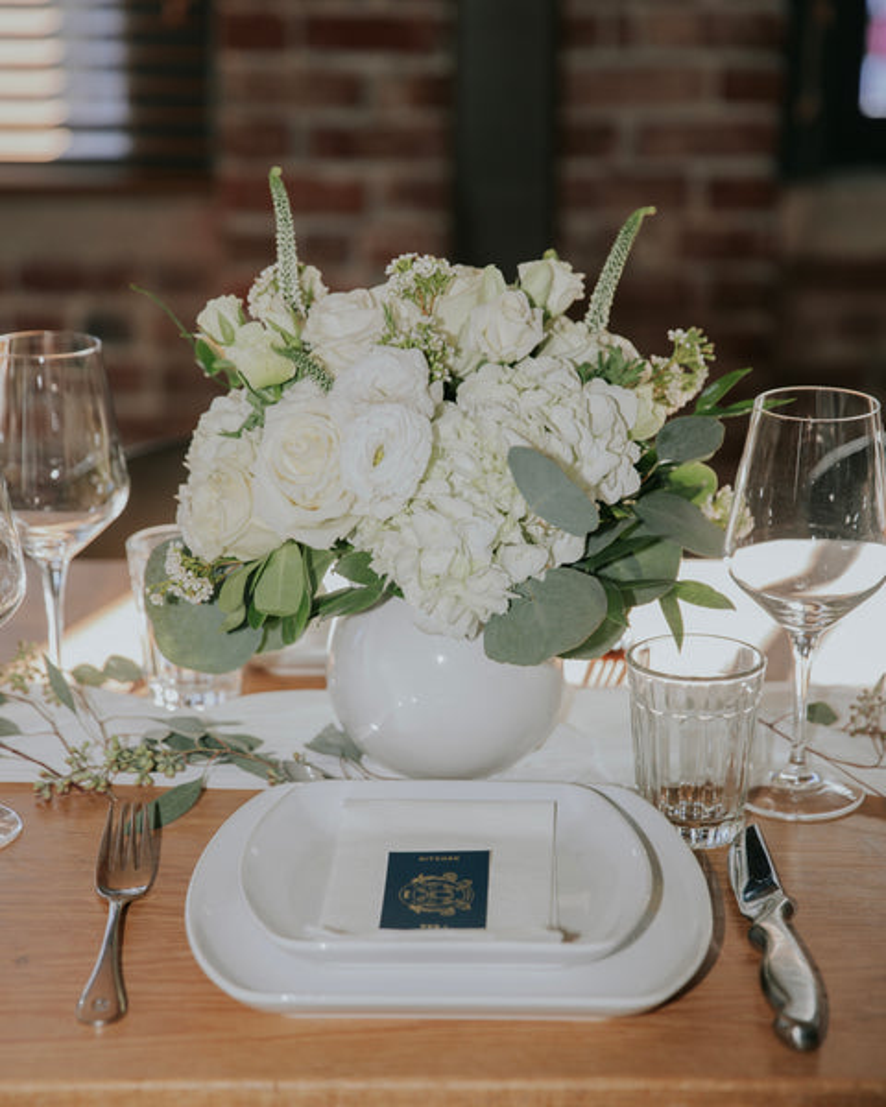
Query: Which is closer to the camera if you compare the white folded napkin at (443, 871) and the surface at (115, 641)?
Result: the white folded napkin at (443, 871)
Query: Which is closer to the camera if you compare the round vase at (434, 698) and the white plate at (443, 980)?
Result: the white plate
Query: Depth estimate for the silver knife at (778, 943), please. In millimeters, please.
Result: roughly 1063 millimeters
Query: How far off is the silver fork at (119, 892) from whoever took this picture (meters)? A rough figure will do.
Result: roughly 1.12 meters
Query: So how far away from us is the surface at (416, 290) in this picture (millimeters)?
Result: roughly 1205 millimeters
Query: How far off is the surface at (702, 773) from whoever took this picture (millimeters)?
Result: roughly 1206 millimeters
